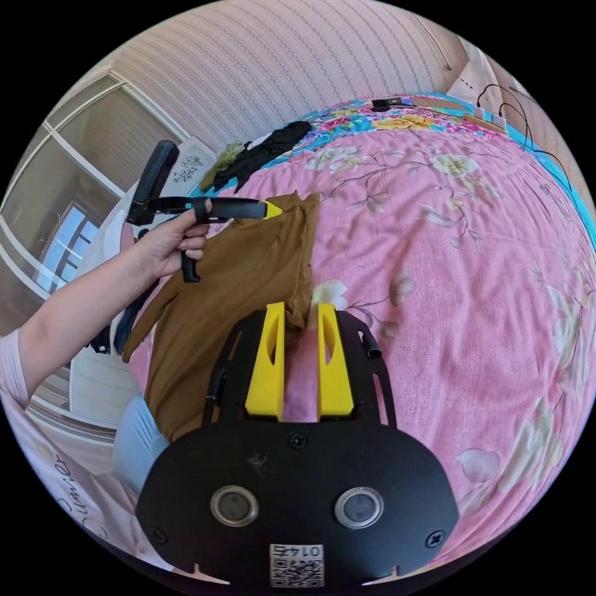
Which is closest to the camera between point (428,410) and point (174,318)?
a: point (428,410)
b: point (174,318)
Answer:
a
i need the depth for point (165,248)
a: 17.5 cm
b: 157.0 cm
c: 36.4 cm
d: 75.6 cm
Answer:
a
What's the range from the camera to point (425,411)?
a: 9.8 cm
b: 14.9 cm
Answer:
a
